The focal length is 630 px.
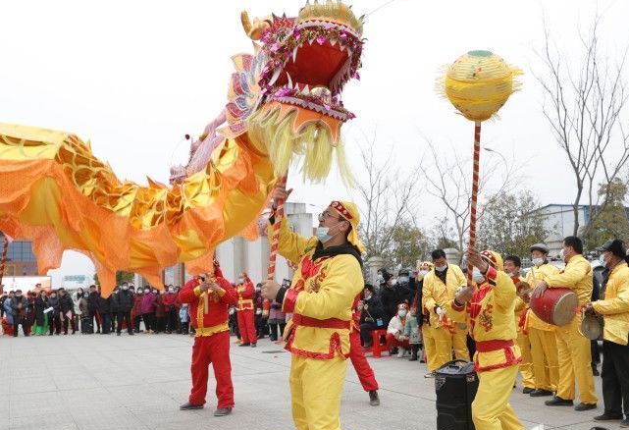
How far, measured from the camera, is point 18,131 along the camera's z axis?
3.95 m

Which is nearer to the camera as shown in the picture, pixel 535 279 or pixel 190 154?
pixel 190 154

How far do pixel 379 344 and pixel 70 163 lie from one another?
8552 millimetres

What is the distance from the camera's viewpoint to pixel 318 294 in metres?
3.52

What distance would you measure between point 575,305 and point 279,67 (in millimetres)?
3657

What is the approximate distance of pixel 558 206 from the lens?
3171 cm

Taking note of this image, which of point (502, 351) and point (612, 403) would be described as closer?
point (502, 351)

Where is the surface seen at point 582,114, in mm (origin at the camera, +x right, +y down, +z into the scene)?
(5437, -2042, 12602)

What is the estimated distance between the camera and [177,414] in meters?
6.57

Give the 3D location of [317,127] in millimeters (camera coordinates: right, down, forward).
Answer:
(18, -519, 3715)

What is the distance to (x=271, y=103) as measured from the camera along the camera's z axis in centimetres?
374

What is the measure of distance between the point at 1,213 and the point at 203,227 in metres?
1.27

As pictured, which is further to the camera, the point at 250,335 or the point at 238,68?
the point at 250,335

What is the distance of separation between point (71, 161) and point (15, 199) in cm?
40

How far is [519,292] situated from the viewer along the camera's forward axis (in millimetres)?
6337

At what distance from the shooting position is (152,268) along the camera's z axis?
4.05 m

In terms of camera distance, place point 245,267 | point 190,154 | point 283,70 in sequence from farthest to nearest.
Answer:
point 245,267, point 190,154, point 283,70

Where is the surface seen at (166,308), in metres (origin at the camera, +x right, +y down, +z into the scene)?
(-4.58, 2.90, 19.49)

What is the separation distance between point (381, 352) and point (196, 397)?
5.67 meters

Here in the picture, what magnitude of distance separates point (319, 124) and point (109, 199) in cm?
143

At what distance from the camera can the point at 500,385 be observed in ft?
13.9

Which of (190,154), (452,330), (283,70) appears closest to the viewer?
(283,70)

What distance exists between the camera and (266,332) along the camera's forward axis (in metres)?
17.1
